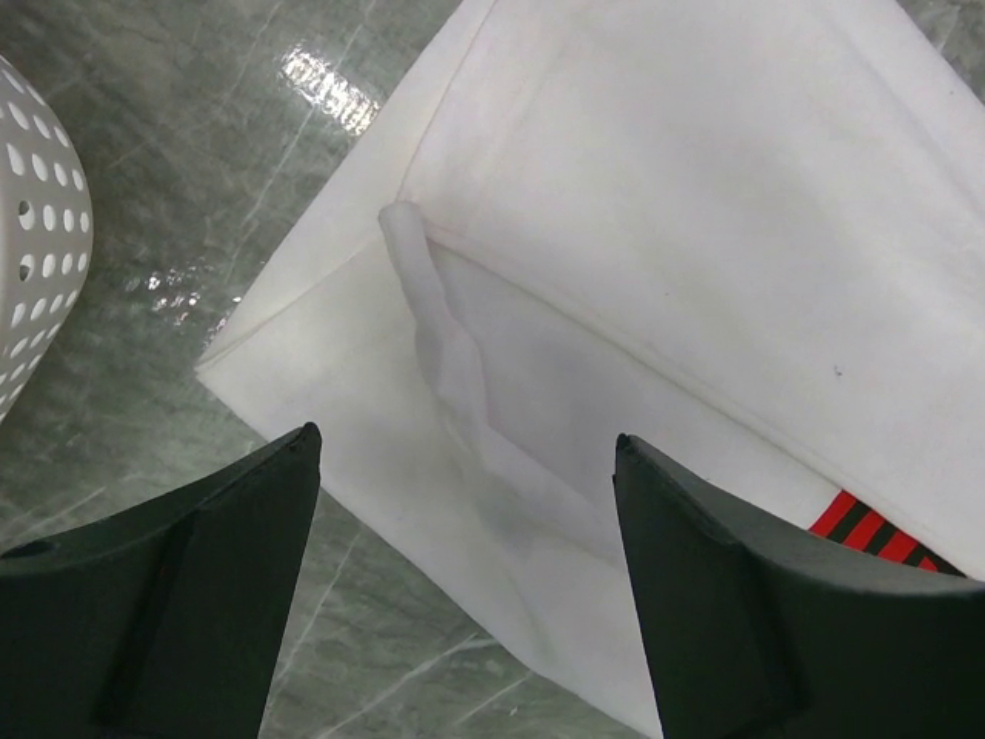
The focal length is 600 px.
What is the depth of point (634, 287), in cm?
20.8
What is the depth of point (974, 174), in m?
0.213
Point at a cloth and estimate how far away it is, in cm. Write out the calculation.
Position in the image: (685, 227)
Opposite edges: (455, 598), (932, 48)
Apparent size = sqrt((932 - 455)**2 + (598 - 48)**2) = 728 px
Actual size ~ 25.5 cm
Distance from the camera = focal length * actual size / apparent size = 600 * 25.5 / 728 = 21.0 cm
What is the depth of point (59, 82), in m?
0.174
